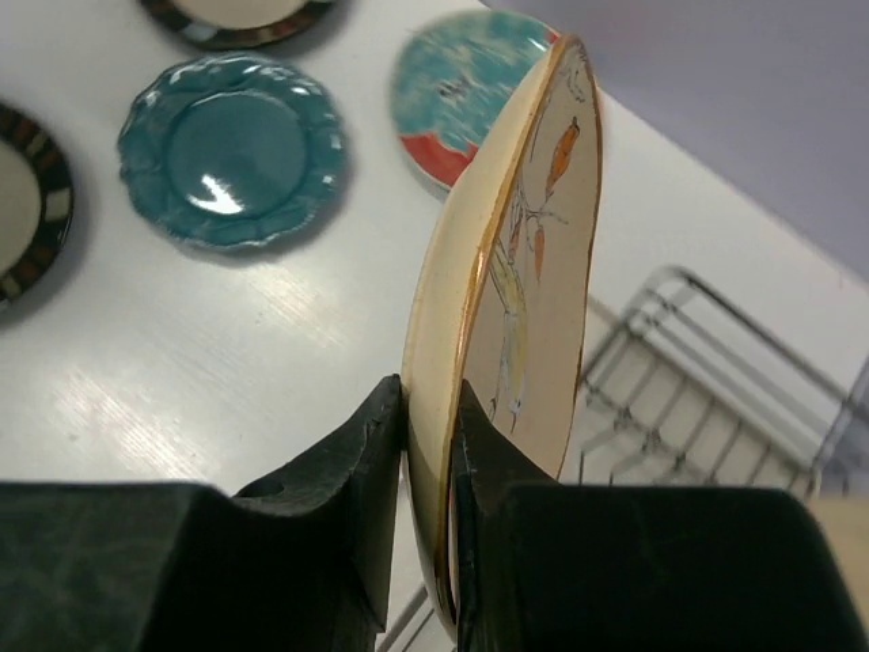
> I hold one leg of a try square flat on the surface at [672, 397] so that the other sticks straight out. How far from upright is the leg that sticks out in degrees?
7
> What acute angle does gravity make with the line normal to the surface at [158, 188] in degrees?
28
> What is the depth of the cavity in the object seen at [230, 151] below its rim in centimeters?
1.7
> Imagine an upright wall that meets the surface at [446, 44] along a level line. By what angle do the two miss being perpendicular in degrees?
15
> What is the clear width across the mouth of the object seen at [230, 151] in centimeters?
18.3
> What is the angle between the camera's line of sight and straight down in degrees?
13
